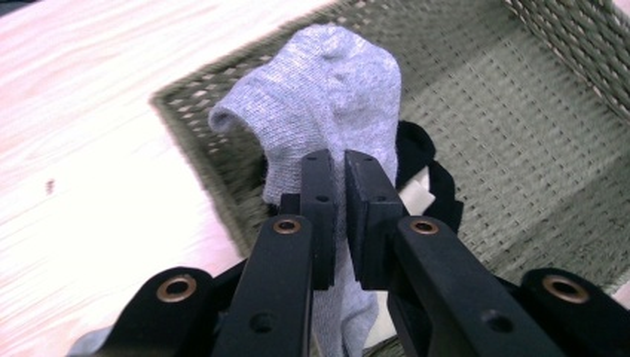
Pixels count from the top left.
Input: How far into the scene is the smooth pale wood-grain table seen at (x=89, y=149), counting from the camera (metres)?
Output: about 0.312 m
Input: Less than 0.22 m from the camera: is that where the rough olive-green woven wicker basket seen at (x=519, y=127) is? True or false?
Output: false
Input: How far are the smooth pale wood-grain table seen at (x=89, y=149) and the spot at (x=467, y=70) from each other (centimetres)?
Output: about 39.3 cm
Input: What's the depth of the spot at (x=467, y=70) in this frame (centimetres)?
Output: about 34.2 cm
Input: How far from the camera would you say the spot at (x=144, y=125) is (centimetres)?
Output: about 32.1 cm
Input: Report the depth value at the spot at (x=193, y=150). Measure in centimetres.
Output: about 19.4 cm
